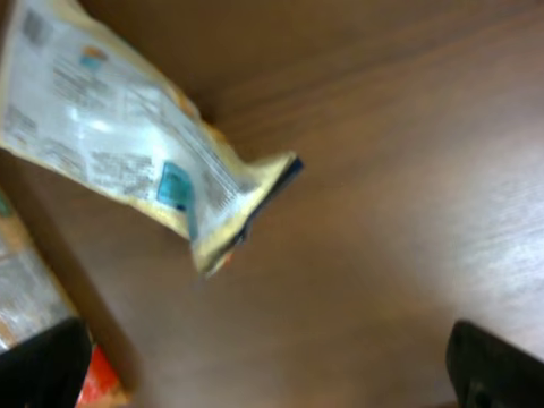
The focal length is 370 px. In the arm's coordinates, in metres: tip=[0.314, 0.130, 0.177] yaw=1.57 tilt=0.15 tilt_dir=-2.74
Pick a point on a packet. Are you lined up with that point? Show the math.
Packet: at (93, 117)
Where the gripper would land: (283, 176)
Error right in the image ~ -0.117 m
Error up in the image ~ 0.046 m
Image right, in the arm's axes = (cos(yaw), sin(yaw)) = (cos(1.57), sin(1.57)) = (0.001, 1.000)
Image up, in the arm's axes = (-sin(yaw), cos(yaw)) = (-1.000, 0.001)
Move = error right * image right + error up * image up = -0.117 * (0.001, 1.000) + 0.046 * (-1.000, 0.001) = (-0.046, -0.117) m
Goal = tip + move = (0.314, 0.130) + (-0.046, -0.117) = (0.268, 0.013) m
Distance to move = sqrt((-0.046)**2 + (-0.117)**2) = 0.126 m
Lined up (within 0.02 m)? 0.126 >= 0.02, so no
